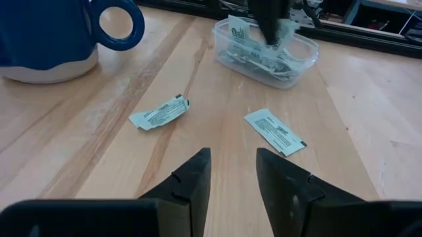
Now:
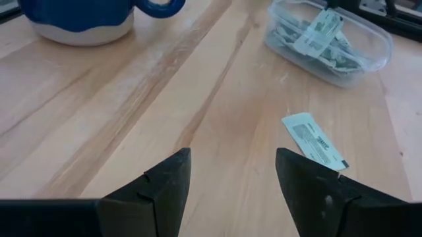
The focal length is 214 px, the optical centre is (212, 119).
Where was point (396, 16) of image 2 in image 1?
[322, 27]
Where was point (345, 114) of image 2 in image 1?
[296, 105]
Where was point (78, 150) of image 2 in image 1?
[60, 171]
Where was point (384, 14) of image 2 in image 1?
[313, 26]
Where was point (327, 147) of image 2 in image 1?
[286, 133]
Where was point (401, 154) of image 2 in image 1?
[347, 129]
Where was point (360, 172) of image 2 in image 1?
[317, 148]
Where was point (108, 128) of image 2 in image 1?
[87, 148]
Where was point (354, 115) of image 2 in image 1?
[304, 105]
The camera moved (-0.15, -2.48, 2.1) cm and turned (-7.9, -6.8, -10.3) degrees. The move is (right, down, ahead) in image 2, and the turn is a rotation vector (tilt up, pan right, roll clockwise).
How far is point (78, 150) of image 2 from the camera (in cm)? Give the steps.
Same point in image 1: (60, 171)
Lens distortion: small
Without the rotation = (60, 171) rotated by (7.9, 6.8, 10.3) degrees = (94, 115)
Parallax in y = 115 - 150 = -35 px
Pixels from centre = 115 - 119 = -4 px
Depth = (focal length · move down - pixels from centre · move ahead) / parallax = (214 · (-2.48) - (-4) · 2.1) / (-35) = (-530.72 - (-8.4)) / (-35) = -522.32 / (-35) = 14.9 cm
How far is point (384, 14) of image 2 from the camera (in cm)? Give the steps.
Same point in image 1: (313, 26)
Lens distortion: small
Without the rotation = (313, 26) rotated by (7.9, 6.8, 10.3) degrees = (375, 5)
Parallax in x = 375 - 384 = -9 px, too small to triangulate
Depth by eye ≈ 37.8 cm
